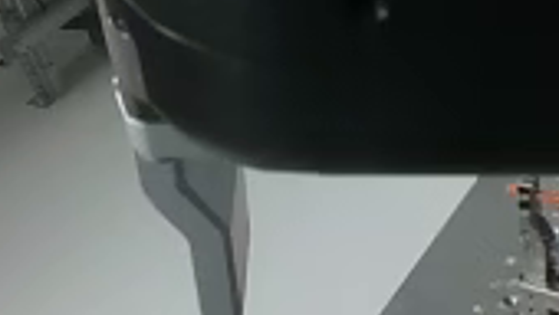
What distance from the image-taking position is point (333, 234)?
1.675m

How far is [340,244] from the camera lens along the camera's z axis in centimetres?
165.2

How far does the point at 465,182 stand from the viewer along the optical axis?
1716mm

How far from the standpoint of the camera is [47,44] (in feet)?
7.419

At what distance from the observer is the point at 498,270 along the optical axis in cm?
54.2

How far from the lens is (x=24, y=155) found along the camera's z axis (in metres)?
2.101

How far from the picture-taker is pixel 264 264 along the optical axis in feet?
5.457

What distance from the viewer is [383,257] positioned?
1.603 m

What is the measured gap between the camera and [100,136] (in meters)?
2.097
